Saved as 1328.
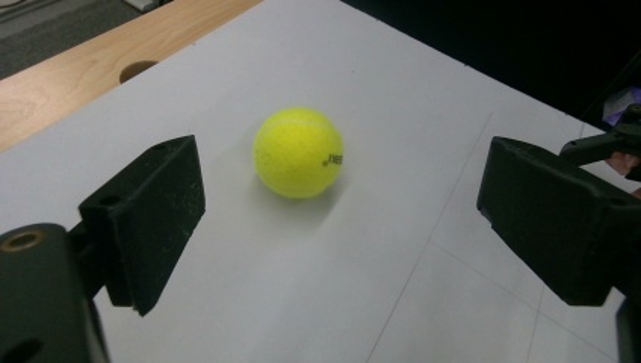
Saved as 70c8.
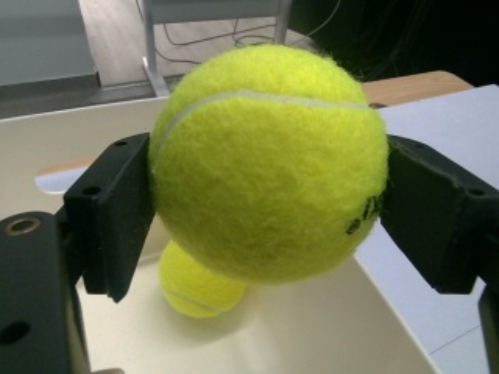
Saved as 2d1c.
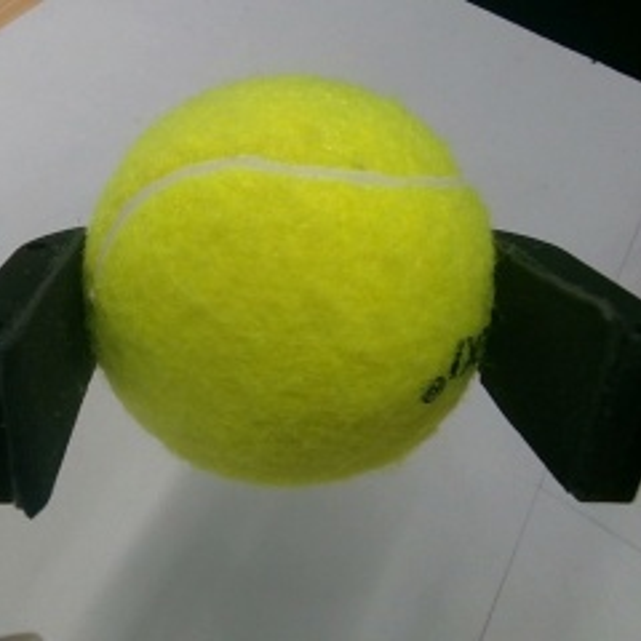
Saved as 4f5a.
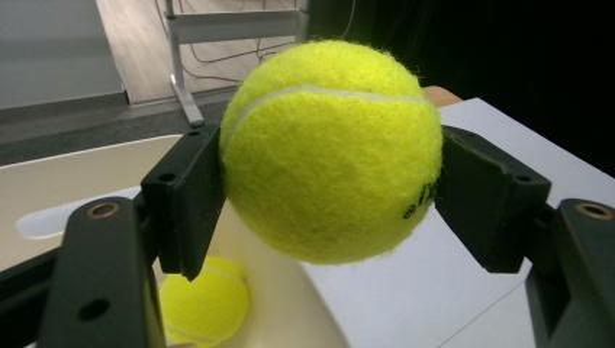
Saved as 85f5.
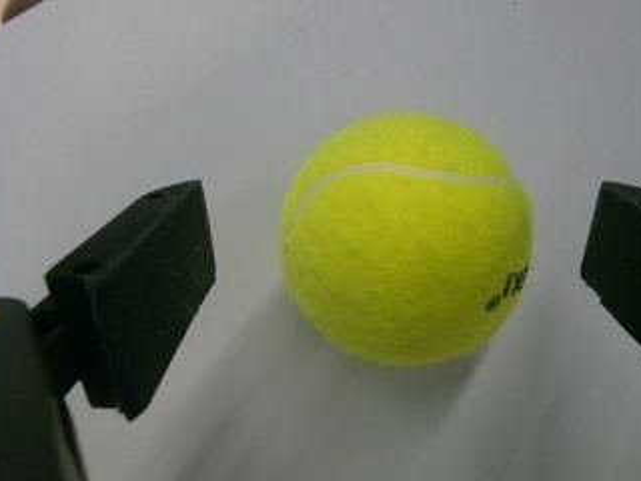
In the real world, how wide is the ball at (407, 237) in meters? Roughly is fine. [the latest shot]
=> The ball at (407, 237): about 0.06 meters.
